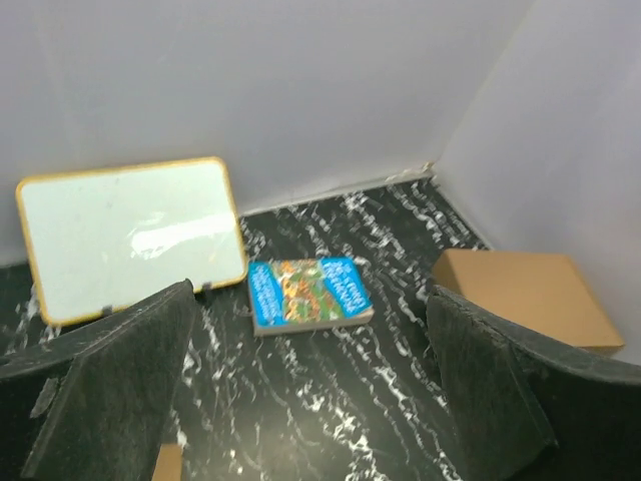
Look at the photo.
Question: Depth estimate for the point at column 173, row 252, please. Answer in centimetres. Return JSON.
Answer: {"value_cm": 61.8}

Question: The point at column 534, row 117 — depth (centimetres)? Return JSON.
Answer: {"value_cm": 79.2}

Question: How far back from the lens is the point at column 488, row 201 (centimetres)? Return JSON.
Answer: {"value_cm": 92.7}

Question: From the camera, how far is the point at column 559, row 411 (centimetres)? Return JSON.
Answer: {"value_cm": 6.8}

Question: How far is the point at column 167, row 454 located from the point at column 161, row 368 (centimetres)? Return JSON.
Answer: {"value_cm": 46.0}

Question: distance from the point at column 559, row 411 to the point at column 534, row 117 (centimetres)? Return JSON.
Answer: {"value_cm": 87.8}

